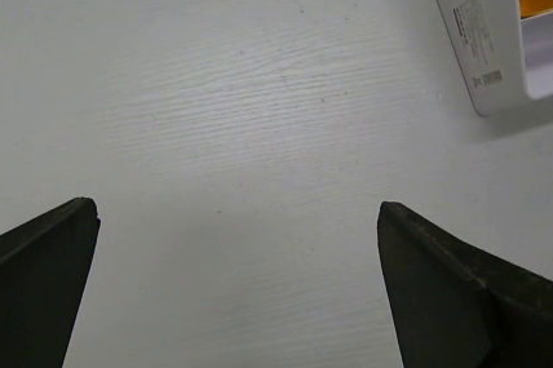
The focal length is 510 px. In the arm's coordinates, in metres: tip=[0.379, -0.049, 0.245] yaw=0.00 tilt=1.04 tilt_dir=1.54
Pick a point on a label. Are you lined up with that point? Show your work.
Label: pixel (473, 29)
Where the gripper would land if lowered vertically: (233, 227)
Error right in the image ~ 0.168 m
Error up in the image ~ 0.139 m
Image right, in the arm's axes = (cos(yaw), sin(yaw)) = (cos(0.00), sin(0.00)) = (1.000, 0.000)
Image up, in the arm's axes = (-sin(yaw), cos(yaw)) = (0.000, 1.000)
Move = error right * image right + error up * image up = 0.168 * (1.000, 0.000) + 0.139 * (0.000, 1.000) = (0.168, 0.139) m
New position = tip + move = (0.379, -0.049) + (0.168, 0.139) = (0.547, 0.090) m
Length of the move = sqrt(0.168**2 + 0.139**2) = 0.218 m
Lined up (within 0.02 m)? 0.218 >= 0.02, so no
